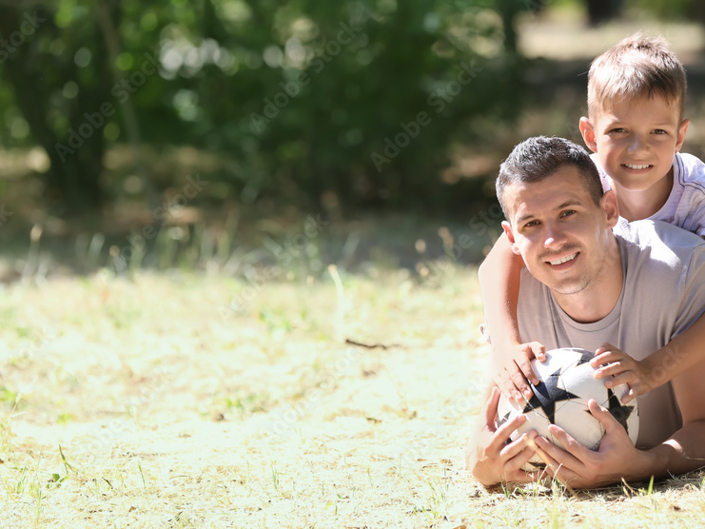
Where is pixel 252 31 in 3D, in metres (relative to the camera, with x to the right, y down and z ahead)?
(-0.99, -2.30, 18.65)

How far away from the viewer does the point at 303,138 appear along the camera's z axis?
18.9 meters

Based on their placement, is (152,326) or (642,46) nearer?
(642,46)

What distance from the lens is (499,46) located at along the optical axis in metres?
18.6

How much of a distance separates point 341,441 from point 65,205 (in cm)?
1366

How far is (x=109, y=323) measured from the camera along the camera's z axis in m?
12.7

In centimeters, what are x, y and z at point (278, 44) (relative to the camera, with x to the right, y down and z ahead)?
(-73, -218, 1866)

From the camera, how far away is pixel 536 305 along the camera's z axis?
7.00 meters

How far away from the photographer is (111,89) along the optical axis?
67.7 feet

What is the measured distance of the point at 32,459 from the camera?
800 centimetres

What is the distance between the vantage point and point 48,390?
10.4 meters

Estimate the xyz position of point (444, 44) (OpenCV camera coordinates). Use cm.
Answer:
(88, -209, 1795)

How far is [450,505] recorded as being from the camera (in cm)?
656

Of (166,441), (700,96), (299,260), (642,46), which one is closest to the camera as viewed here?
(642,46)

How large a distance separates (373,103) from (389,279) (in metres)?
4.98

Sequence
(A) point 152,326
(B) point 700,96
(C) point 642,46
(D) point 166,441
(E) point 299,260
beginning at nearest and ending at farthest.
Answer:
(C) point 642,46, (D) point 166,441, (A) point 152,326, (E) point 299,260, (B) point 700,96

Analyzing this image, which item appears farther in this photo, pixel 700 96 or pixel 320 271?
pixel 700 96

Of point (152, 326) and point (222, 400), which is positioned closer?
point (222, 400)

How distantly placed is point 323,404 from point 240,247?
790 cm

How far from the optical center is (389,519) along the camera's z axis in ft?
21.2

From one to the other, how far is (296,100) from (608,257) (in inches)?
476

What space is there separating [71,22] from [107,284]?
224 inches

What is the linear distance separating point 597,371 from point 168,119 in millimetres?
15222
